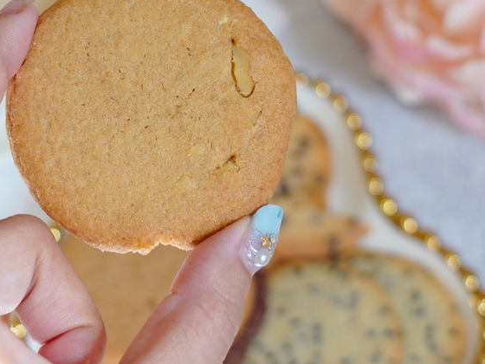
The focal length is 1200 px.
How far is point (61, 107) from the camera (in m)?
0.308
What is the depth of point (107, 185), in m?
0.307
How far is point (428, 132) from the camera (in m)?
0.484
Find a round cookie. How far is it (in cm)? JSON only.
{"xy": [150, 110], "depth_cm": 30.7}
